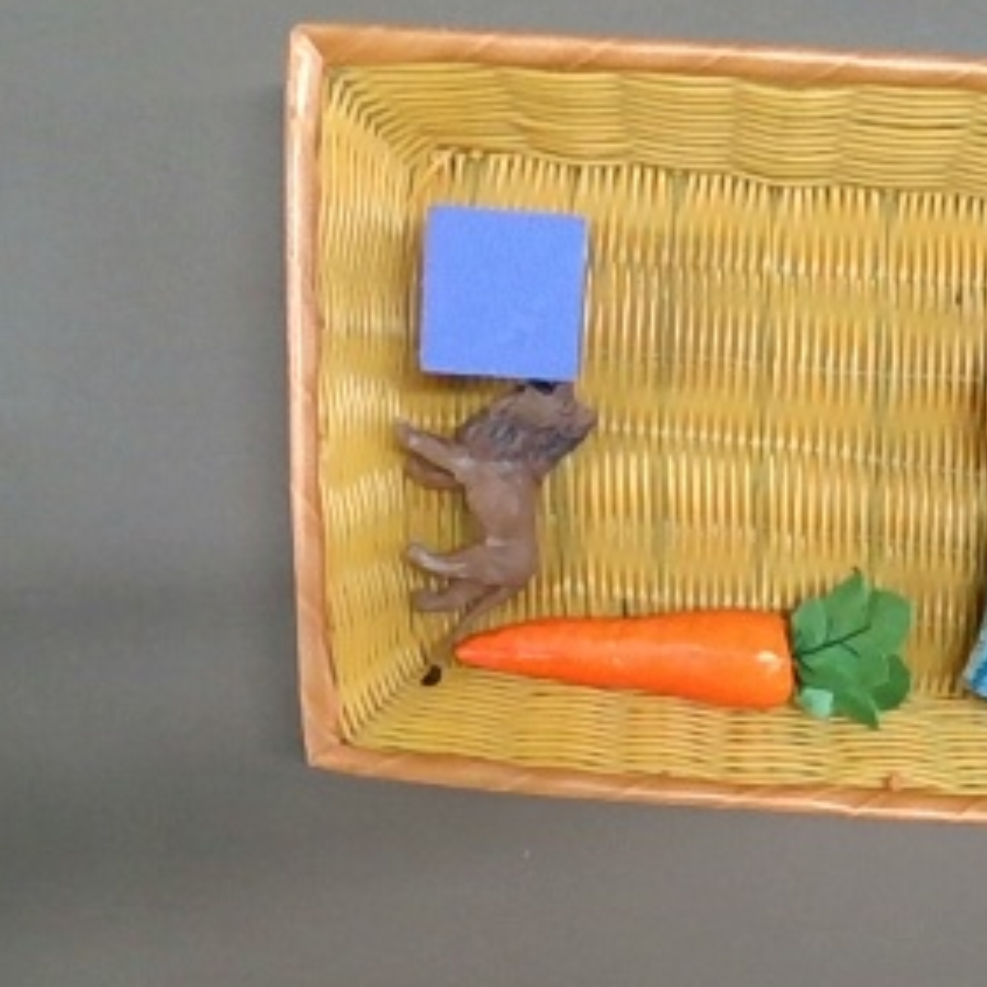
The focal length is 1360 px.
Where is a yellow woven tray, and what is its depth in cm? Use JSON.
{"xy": [824, 232], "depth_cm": 56.0}
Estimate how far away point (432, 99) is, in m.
0.51
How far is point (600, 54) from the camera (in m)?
0.48
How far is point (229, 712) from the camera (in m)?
0.60
